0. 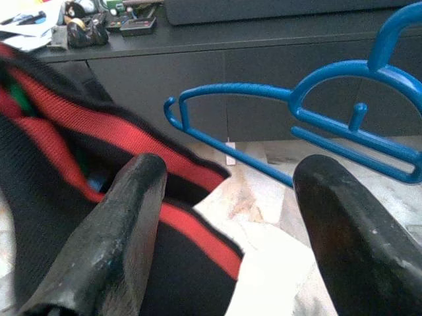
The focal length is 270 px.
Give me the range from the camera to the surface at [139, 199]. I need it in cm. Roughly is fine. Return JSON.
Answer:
{"answer_cm": 7}
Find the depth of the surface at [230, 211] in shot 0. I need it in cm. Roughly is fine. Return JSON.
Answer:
{"answer_cm": 94}
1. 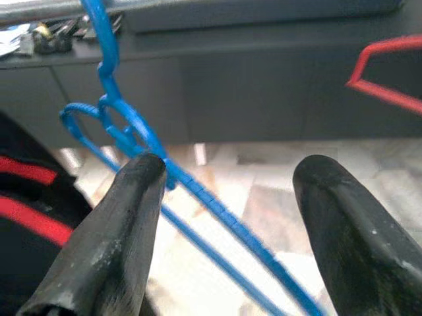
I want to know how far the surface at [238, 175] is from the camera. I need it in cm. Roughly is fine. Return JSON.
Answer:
{"answer_cm": 107}
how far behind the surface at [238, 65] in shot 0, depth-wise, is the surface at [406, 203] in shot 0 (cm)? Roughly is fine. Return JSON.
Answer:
{"answer_cm": 20}
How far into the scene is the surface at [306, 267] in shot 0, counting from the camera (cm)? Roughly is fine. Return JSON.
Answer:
{"answer_cm": 78}
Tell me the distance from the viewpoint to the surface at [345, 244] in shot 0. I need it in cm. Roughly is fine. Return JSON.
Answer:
{"answer_cm": 7}
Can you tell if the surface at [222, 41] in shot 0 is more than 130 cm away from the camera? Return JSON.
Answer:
{"answer": false}
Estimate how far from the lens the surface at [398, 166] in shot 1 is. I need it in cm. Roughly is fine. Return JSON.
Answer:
{"answer_cm": 101}
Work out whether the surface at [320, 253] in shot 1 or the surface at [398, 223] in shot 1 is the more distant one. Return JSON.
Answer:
{"answer": "surface at [320, 253] in shot 1"}
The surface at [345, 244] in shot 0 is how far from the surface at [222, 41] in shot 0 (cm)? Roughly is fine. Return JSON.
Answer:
{"answer_cm": 66}
